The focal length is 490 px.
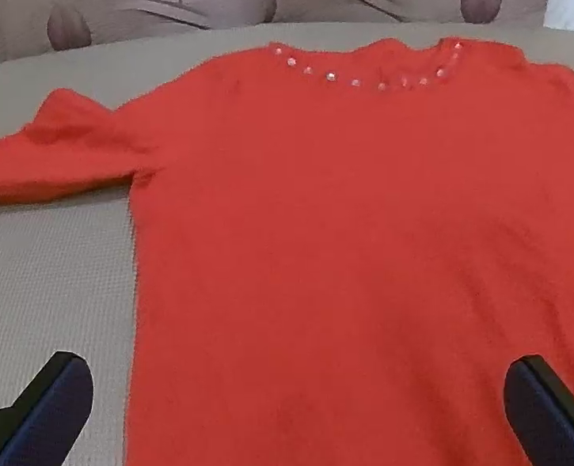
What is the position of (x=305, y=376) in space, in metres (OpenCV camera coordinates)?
(0.008, 0.063, 0.207)

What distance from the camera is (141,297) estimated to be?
0.243 m

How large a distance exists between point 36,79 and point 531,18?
60.9 cm

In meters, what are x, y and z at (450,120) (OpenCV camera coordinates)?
(0.125, -0.085, 0.349)

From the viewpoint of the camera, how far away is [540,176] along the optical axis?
29.7 cm

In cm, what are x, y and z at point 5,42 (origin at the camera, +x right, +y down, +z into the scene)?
(-36.1, -23.9, 51.2)

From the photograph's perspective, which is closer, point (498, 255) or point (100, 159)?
point (498, 255)

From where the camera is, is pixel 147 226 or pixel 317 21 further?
pixel 317 21

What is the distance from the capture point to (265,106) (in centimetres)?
37.3

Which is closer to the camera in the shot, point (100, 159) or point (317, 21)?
point (100, 159)

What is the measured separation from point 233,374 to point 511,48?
0.411 meters

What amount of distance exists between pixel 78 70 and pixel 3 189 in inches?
8.71

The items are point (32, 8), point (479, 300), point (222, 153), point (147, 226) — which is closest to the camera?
point (479, 300)

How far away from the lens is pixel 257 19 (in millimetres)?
528

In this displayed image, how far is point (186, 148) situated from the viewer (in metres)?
0.335

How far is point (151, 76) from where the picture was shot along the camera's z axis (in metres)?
0.443

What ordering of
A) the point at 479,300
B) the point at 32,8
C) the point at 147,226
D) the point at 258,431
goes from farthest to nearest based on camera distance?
the point at 32,8
the point at 147,226
the point at 479,300
the point at 258,431

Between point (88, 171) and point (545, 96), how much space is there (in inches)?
14.87

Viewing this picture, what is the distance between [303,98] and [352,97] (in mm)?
40

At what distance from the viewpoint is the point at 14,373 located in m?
0.213

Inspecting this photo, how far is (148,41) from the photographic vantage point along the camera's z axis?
0.513 m

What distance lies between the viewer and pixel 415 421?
186mm

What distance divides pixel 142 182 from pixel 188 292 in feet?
0.322
